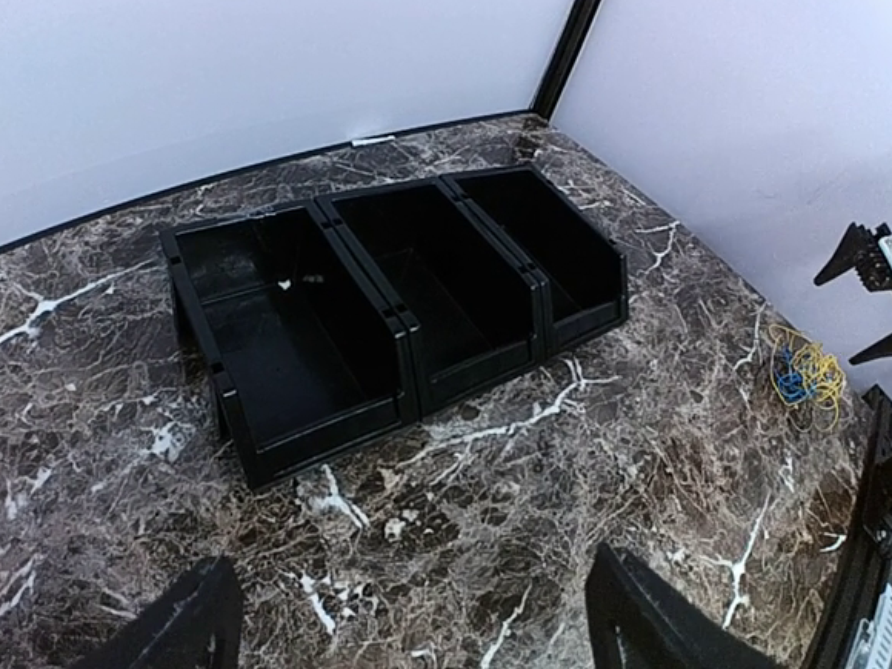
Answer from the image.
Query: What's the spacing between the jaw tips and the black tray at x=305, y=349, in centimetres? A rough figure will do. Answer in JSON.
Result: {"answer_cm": 31}
